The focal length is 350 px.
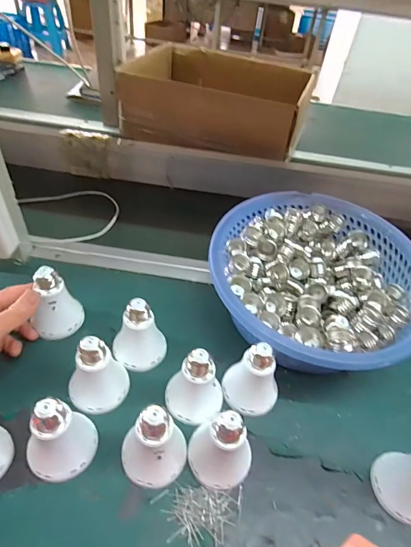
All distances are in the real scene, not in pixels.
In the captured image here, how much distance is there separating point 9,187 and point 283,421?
45.7cm

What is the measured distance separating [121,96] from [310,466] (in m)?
0.78

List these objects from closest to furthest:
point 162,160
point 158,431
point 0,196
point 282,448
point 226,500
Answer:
point 158,431 < point 226,500 < point 282,448 < point 0,196 < point 162,160

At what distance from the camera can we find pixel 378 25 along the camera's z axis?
5.997ft

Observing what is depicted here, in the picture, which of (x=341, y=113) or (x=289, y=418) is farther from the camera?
(x=341, y=113)

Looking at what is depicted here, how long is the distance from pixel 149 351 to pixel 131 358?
0.078 feet

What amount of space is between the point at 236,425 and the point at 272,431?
0.347 feet

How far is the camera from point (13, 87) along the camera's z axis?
1.07 m

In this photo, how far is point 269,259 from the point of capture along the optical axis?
48.2 centimetres

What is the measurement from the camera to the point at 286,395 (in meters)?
0.43

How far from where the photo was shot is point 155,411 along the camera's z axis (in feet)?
1.01

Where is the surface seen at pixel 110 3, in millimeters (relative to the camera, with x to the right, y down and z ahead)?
(-193, -550, 721)

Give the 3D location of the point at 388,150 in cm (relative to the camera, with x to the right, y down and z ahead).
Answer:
(56.8, -38.1, 110.1)

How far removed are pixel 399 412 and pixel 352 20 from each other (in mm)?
2252

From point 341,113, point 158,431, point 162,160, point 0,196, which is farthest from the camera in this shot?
point 341,113

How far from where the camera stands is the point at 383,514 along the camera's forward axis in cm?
34.9

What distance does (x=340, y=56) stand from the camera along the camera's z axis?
209.4 centimetres

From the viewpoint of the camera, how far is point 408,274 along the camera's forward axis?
471 mm

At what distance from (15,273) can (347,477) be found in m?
0.51

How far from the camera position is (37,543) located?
0.30 meters

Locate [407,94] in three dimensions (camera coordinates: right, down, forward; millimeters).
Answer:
(1117, -988, 1960)

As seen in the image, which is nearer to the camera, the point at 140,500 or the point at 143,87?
the point at 140,500
